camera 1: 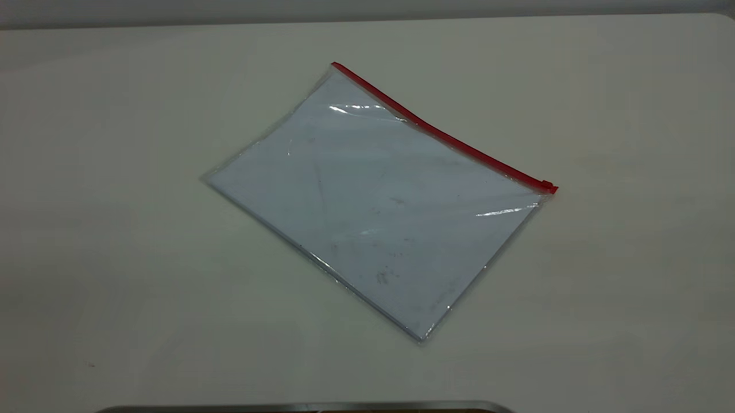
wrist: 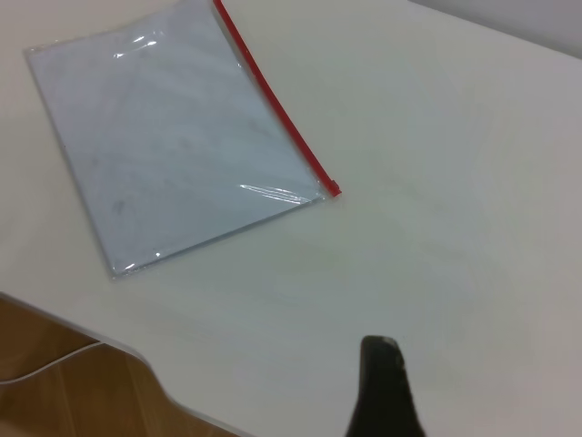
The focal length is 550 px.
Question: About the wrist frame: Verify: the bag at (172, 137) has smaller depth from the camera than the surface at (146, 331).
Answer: No.

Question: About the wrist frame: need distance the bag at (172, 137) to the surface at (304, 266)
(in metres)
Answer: Looks like 0.199m.

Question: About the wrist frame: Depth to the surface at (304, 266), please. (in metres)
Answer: Close to 0.516m.

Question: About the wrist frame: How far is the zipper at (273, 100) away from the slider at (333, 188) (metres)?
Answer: About 0.130m.

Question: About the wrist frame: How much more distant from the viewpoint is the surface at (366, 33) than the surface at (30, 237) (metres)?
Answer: Around 0.177m deeper.

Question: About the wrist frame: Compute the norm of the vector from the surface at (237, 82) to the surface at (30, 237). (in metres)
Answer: My estimate is 0.275m.

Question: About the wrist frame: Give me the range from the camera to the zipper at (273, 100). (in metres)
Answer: 0.615m from the camera.

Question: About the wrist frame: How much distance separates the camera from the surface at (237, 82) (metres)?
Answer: The camera is 0.629m from the surface at (237, 82).

